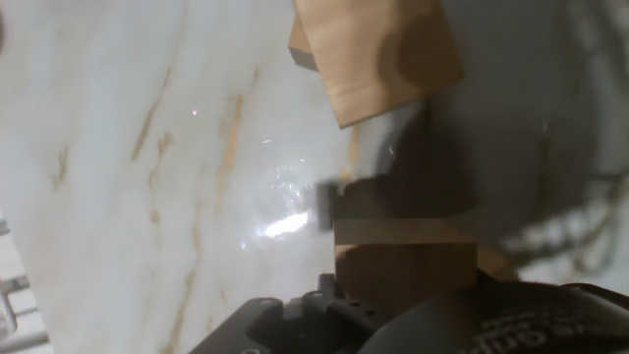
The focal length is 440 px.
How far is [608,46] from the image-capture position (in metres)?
0.309

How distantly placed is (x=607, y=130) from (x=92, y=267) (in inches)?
15.21

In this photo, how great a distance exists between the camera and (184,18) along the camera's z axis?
31.3 cm

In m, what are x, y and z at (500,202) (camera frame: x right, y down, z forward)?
(0.130, 0.017, 0.322)

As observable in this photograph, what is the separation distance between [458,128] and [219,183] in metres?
0.177

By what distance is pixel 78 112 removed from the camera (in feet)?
1.057

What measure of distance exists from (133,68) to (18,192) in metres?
0.127

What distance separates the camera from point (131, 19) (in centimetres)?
31.4

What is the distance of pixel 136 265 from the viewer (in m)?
0.332

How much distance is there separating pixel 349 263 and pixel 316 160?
14.8cm

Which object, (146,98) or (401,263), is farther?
(146,98)

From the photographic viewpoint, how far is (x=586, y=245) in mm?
323

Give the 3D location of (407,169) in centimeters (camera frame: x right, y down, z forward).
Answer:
(6.3, -0.7, 32.1)

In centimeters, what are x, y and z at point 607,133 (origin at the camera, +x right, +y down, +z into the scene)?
(20.3, -3.2, 31.5)

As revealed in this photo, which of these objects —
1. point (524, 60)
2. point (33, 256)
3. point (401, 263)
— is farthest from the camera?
point (33, 256)

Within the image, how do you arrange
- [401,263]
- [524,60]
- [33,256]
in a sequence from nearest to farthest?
[401,263] < [524,60] < [33,256]

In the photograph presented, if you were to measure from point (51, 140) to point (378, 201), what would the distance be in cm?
24.2

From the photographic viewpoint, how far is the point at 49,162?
32.6 centimetres

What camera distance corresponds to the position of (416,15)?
0.196 metres

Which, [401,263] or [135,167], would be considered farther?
[135,167]

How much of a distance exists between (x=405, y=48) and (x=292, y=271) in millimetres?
192

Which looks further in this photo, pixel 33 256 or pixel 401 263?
pixel 33 256

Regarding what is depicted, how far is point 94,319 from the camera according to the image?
1.104ft
